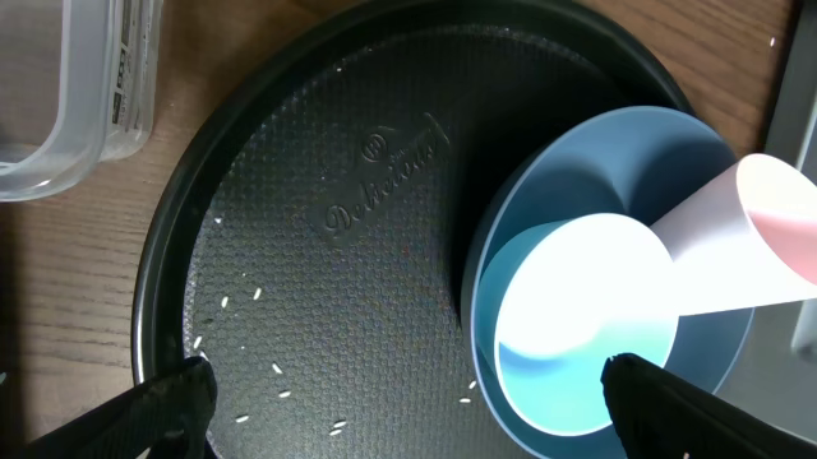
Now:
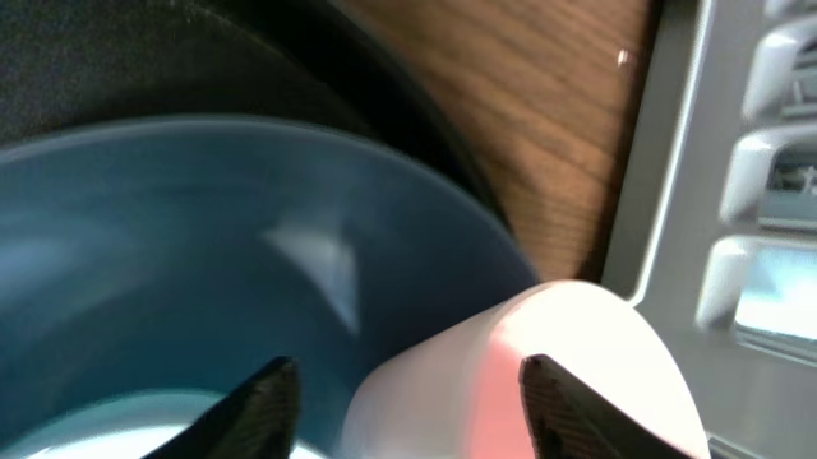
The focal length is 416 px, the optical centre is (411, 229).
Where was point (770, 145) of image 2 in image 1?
out of view
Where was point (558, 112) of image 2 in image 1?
[730, 86]
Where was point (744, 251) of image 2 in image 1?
out of view
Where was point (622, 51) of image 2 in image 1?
[772, 38]
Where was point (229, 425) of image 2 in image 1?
on the gripper
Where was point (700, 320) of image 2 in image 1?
out of view
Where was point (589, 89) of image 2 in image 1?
[749, 68]
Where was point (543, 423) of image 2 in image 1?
on the gripper
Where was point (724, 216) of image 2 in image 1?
out of view
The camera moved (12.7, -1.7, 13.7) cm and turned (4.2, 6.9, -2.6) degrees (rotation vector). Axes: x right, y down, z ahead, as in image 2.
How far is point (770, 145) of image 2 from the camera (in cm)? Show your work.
In image 1: out of view, so can't triangulate
Estimated depth ≈ 15.0 cm
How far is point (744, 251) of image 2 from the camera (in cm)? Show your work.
In image 1: out of view, so can't triangulate
Estimated depth ≈ 15.1 cm
